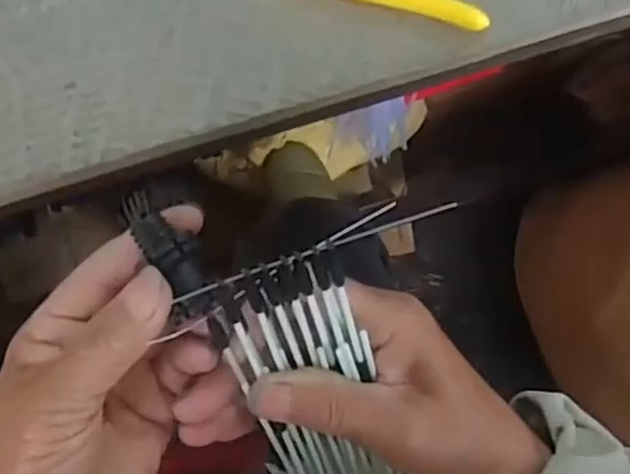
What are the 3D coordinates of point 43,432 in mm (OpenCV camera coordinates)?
(-85, 61, 214)

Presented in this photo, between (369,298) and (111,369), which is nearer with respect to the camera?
(111,369)

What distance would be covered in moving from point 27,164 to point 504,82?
88.5 cm

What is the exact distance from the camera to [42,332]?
247 mm

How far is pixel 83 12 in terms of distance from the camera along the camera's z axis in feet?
0.97

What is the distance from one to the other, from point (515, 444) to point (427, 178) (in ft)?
2.88

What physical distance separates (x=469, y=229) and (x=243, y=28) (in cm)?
85.0

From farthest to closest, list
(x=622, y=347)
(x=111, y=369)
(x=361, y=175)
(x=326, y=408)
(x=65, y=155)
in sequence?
(x=361, y=175), (x=622, y=347), (x=65, y=155), (x=326, y=408), (x=111, y=369)

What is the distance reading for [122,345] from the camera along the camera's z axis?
0.22 metres

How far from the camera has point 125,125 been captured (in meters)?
0.29

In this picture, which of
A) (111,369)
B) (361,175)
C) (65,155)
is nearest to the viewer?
(111,369)

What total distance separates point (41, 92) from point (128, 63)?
0.04 meters

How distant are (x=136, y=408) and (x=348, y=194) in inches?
29.28

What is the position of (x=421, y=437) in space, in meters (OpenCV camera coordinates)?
(0.037, 0.069, 0.248)

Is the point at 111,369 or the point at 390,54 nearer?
the point at 111,369

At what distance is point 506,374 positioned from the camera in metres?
1.08

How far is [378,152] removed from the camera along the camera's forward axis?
0.88m

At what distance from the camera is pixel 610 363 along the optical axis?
2.617 ft

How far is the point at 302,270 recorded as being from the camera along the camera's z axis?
0.695 feet

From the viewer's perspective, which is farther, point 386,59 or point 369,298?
point 386,59

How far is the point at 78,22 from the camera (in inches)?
11.57

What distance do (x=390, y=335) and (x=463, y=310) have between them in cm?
89.0

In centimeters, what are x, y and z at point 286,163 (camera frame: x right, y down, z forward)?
(-3.9, -10.2, 93.8)
